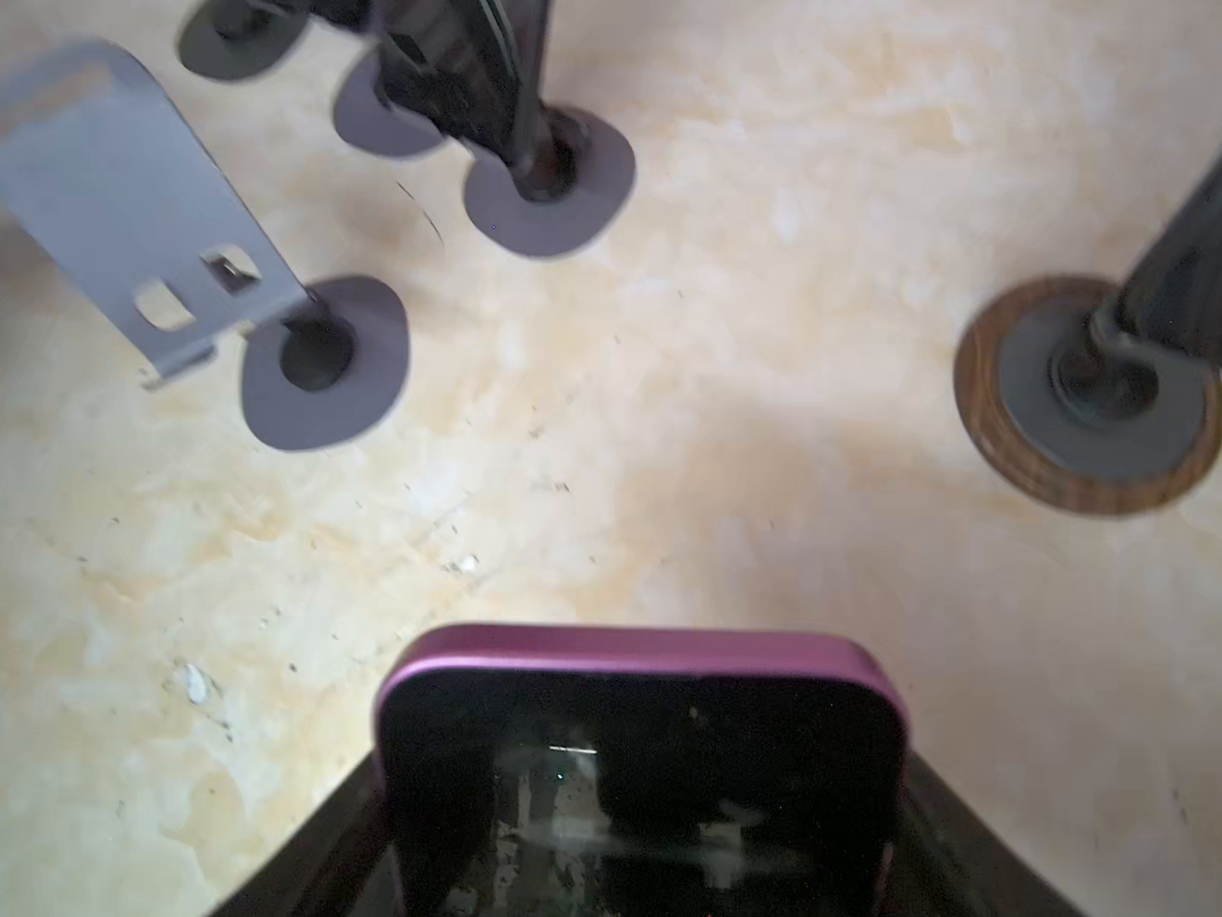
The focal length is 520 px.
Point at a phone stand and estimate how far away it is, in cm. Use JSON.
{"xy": [103, 174], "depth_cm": 15.8}
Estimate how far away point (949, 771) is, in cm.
17.6
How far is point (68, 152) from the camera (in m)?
0.15
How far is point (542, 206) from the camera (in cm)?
25.4
